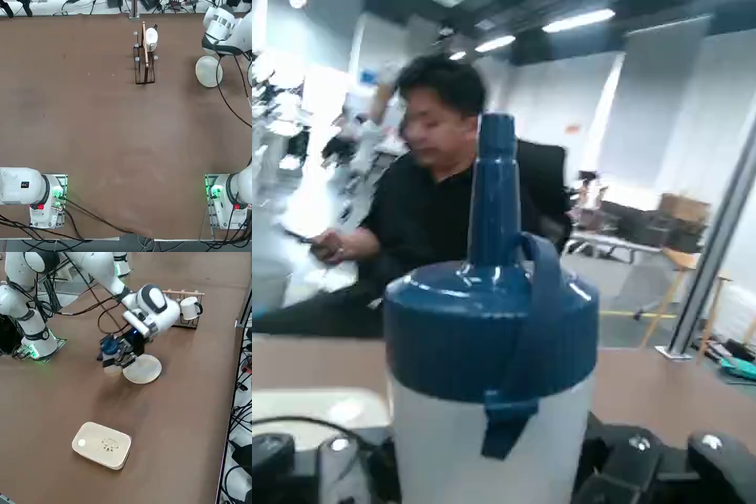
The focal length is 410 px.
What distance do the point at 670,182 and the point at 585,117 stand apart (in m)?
2.08

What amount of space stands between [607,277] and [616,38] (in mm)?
4959

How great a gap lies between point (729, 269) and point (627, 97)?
331.2 centimetres

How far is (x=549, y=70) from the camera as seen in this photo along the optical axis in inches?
284.40

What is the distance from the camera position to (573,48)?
6.71 meters

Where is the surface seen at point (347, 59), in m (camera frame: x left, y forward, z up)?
(2.423, 6.503, 3.008)

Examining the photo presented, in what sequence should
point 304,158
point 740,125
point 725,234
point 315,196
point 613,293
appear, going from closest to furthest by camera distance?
point 725,234, point 613,293, point 740,125, point 315,196, point 304,158

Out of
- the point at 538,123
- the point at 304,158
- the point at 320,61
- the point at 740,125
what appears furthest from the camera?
the point at 538,123

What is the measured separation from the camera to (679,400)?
68.2 cm

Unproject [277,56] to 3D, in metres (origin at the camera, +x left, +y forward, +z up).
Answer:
(3.228, 6.030, 2.804)

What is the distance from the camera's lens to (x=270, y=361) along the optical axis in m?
0.52

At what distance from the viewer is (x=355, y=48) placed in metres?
6.49

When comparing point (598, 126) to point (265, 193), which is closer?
point (265, 193)

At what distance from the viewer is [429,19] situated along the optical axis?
22.186 feet

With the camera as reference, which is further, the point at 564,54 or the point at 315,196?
the point at 564,54

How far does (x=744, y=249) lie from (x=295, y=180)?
5522 millimetres

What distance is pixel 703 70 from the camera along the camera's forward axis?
4797 millimetres

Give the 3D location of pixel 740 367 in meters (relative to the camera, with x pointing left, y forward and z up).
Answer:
(-1.746, 2.856, -0.858)

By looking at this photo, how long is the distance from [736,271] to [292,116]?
5.65m

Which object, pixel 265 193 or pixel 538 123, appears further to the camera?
pixel 538 123

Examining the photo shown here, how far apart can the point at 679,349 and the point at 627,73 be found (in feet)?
19.47

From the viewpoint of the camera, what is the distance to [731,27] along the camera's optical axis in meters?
4.55

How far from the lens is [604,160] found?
19.847 ft
